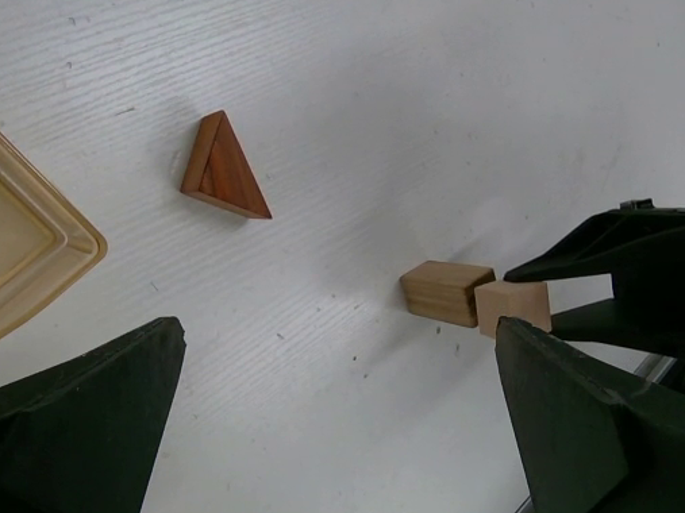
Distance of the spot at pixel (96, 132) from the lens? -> 25.5 centimeters
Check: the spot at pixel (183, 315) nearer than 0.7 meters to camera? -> Yes
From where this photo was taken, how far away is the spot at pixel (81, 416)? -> 9.8 centimeters
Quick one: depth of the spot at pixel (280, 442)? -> 32.3 centimeters
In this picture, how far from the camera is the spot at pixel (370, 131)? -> 34.4 centimeters
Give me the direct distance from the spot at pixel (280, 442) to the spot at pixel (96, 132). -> 20.2 centimeters
